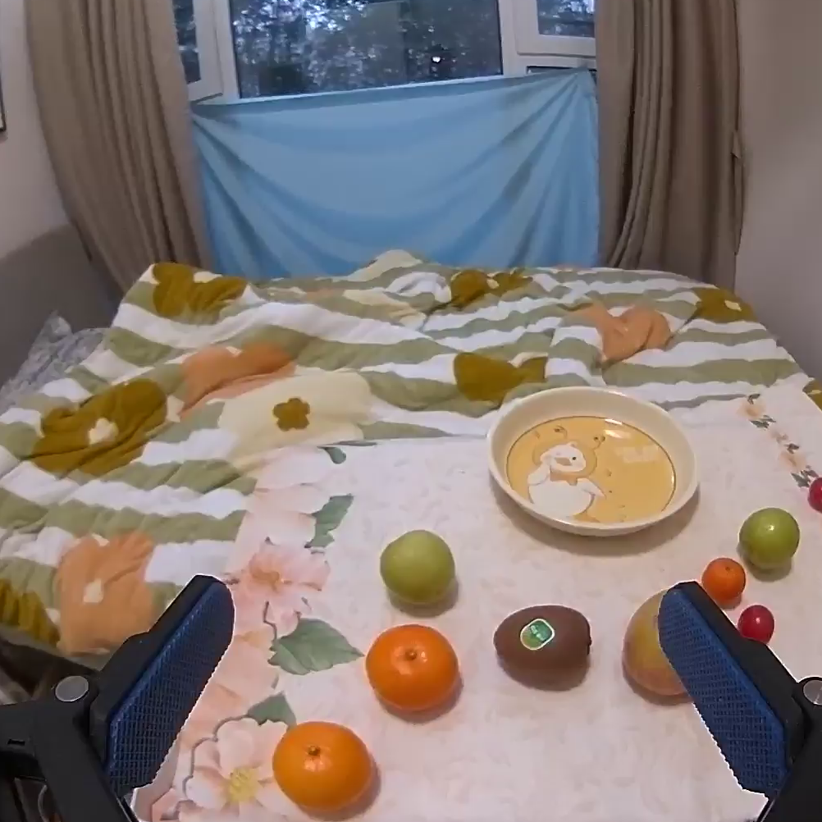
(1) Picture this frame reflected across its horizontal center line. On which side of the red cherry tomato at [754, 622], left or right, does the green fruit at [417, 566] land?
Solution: left
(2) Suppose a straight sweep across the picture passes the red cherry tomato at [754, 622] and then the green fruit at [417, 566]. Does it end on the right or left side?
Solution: left
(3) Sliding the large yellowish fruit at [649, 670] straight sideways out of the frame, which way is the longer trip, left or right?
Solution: left
